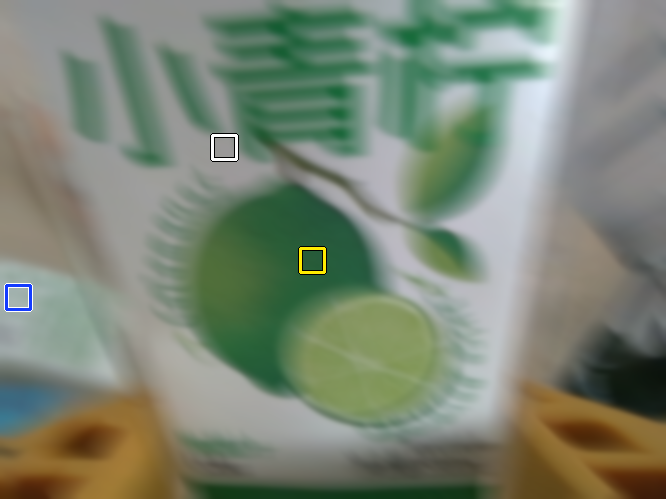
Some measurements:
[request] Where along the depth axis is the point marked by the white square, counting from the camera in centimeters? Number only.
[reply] 4.5
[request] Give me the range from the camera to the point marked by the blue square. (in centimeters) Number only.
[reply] 22.9
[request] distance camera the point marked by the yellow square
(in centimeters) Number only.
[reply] 5.0
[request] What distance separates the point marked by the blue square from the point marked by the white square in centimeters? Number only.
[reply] 25.2
